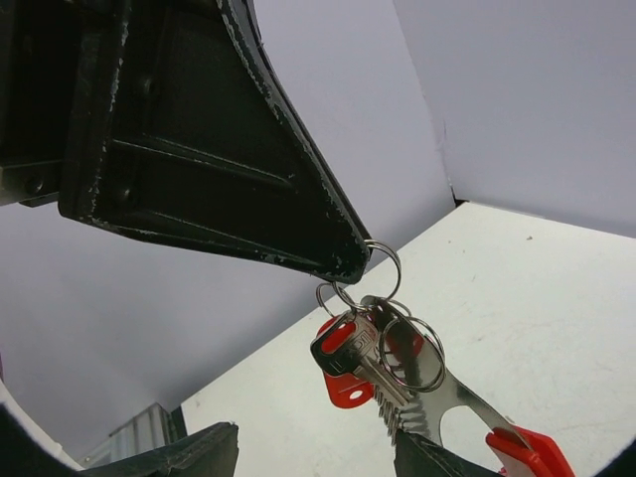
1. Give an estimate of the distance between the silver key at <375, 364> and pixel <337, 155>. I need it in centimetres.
roughly 59.6 cm
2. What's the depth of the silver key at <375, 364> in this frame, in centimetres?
roughly 15.0 cm
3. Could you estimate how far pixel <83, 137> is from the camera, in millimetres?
roughly 91 mm
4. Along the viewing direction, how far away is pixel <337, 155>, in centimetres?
roughly 71.2 cm
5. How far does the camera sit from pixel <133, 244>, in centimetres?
roughly 61.3 cm
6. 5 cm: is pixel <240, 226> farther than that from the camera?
yes
